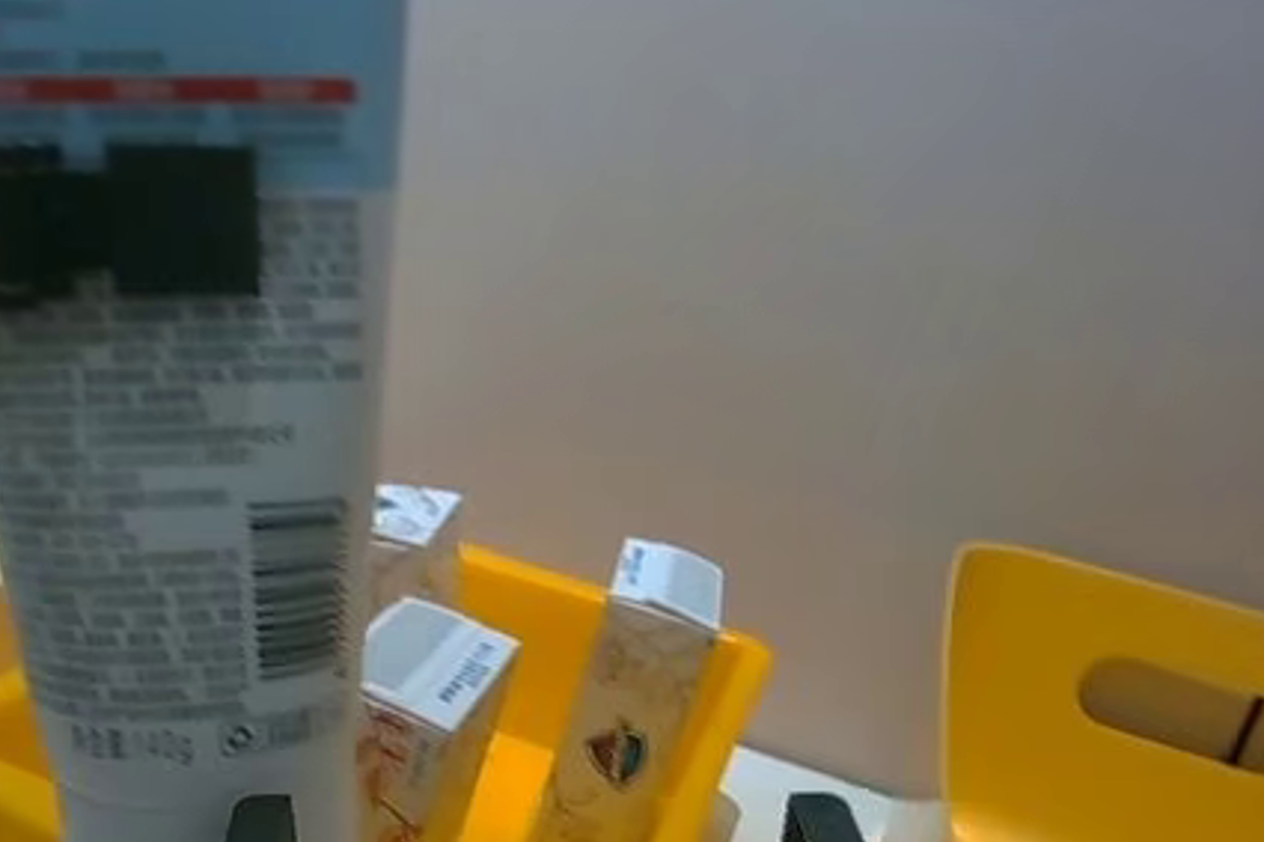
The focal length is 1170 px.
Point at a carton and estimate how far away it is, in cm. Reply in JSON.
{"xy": [593, 828], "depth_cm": 37.9}
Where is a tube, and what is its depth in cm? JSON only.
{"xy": [176, 465], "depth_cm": 15.7}
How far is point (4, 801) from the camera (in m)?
0.255
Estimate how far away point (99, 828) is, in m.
0.183
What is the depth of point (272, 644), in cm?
17.3
